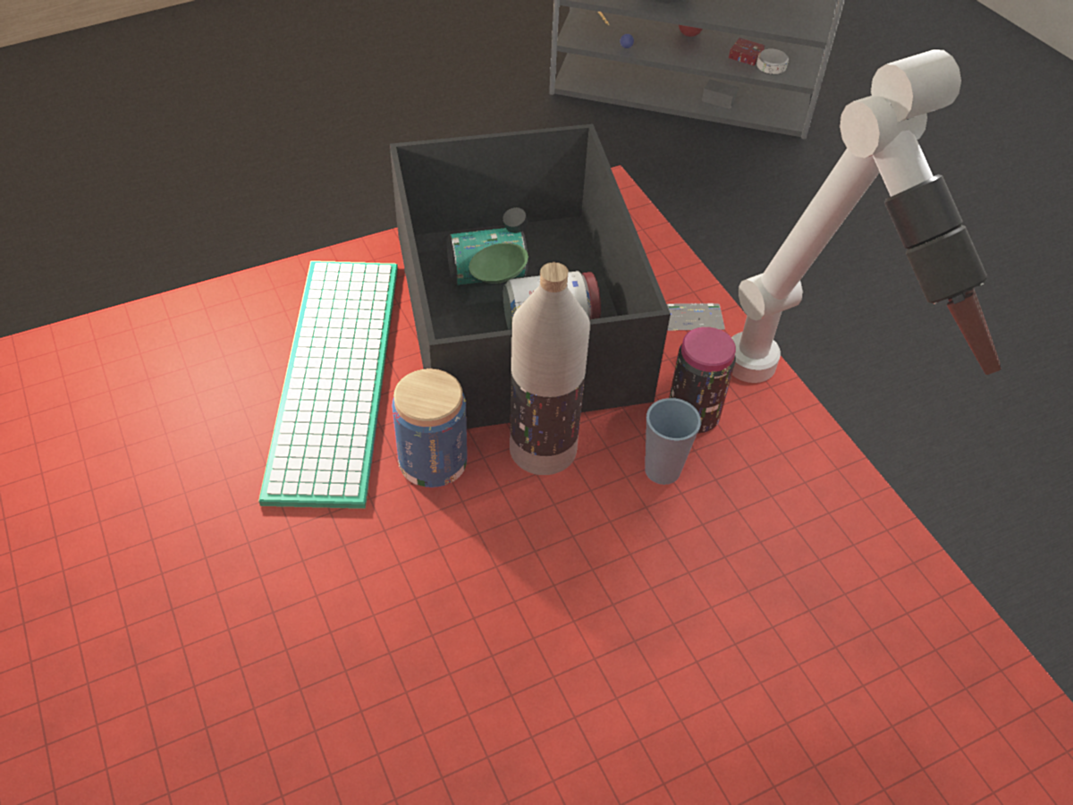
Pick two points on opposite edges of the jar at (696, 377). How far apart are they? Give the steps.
Real span ~ 6.9 cm
Opposite edges: (674, 371), (728, 386)
Span in pixels = sqrt((728 - 674)**2 + (386 - 371)**2) = 56 px
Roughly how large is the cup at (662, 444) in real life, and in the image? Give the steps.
Real span ~ 10.9 cm
Opposite edges: (649, 478), (681, 400)
Span in pixels = sqrt((681 - 649)**2 + (478 - 400)**2) = 84 px
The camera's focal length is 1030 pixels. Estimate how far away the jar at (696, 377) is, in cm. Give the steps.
Depth = focal length * real span / span in pixels = 1030 * 6.9 / 56 = 126.9 cm
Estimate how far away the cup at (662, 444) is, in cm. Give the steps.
Depth = focal length * real span / span in pixels = 1030 * 10.9 / 84 = 133.7 cm
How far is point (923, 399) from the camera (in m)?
2.382
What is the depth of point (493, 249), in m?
1.478
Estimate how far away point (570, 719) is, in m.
1.114
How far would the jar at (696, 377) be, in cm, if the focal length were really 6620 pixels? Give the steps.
Depth = focal length * real span / span in pixels = 6620 * 6.9 / 56 = 815.7 cm
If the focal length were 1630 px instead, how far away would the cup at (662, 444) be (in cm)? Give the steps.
Depth = focal length * real span / span in pixels = 1630 * 10.9 / 84 = 211.5 cm
